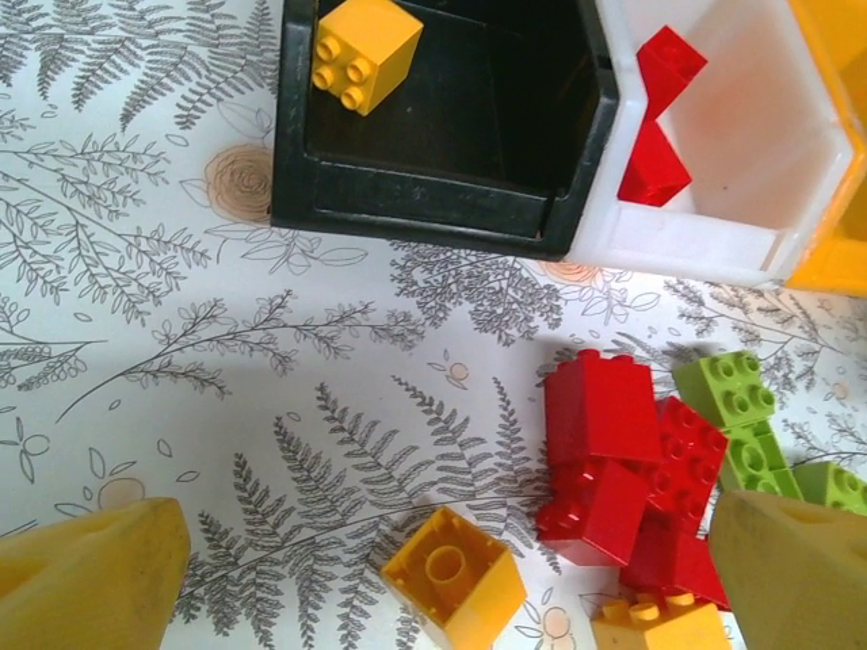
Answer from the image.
Splitting the picture with one vertical line so the green brick near (721, 386) and the orange-yellow plastic block near (455, 576) land on different sides, which side gets the green brick near (721, 386): right or left?
=> right
To make space for a caption beside the orange-yellow plastic block near (455, 576), away from the small red plastic brick near (591, 520), should the image be padded on the left or right edge?
=> left
If y coordinates were measured upward from the bottom edge of the photo, which of the small red plastic brick near (591, 520) or the green brick near (721, 386) would have the larger y?
=> the green brick
